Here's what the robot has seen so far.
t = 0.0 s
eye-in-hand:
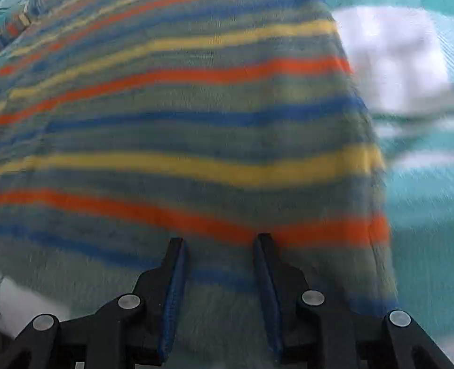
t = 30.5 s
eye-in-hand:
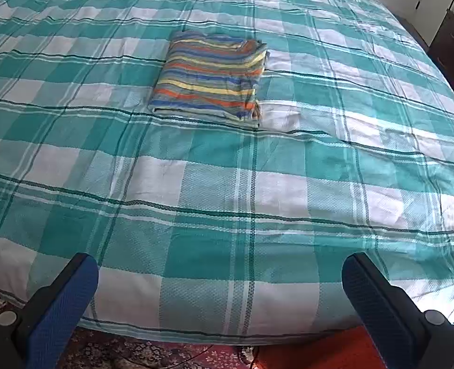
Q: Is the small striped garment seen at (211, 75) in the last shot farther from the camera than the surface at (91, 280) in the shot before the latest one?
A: Yes.
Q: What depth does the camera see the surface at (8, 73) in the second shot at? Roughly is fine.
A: 499 millimeters.
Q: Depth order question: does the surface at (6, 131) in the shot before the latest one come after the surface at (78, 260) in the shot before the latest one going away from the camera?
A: Yes.
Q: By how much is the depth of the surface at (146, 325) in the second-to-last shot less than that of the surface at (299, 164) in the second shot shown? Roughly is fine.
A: 370 millimeters.
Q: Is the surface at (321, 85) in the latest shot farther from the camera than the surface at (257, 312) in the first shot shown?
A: Yes.
